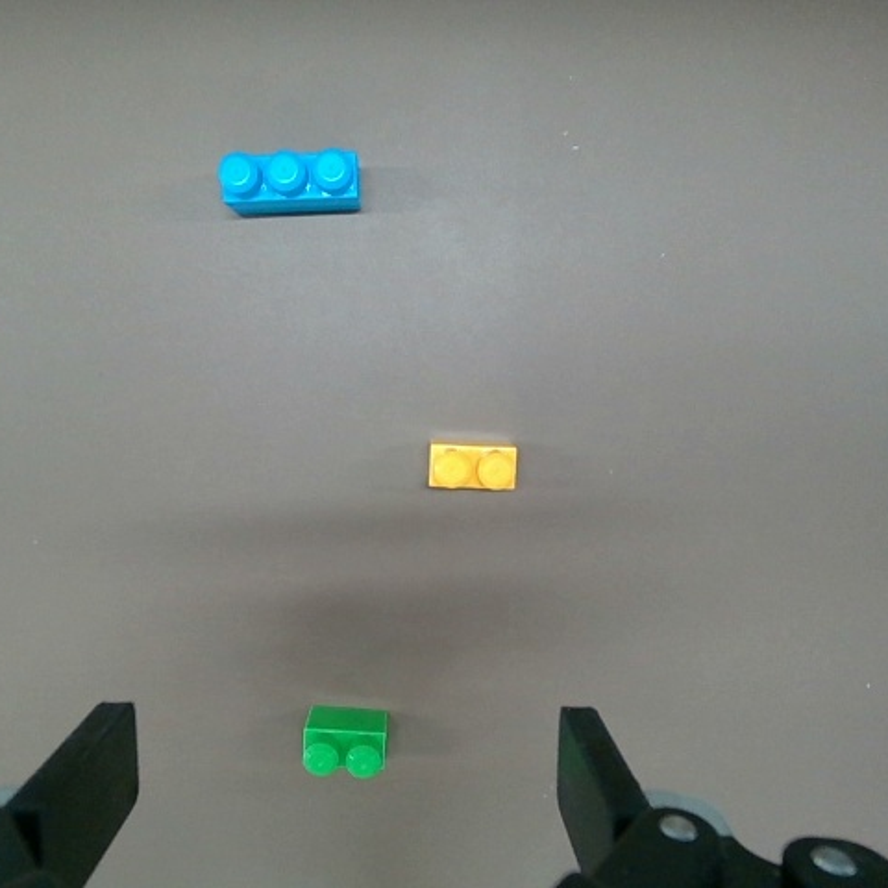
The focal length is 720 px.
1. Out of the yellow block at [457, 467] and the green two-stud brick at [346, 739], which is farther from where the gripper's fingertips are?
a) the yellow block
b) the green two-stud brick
b) the green two-stud brick
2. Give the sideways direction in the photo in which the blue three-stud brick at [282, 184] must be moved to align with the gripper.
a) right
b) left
a) right
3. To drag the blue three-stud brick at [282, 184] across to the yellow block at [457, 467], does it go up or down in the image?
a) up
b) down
b) down
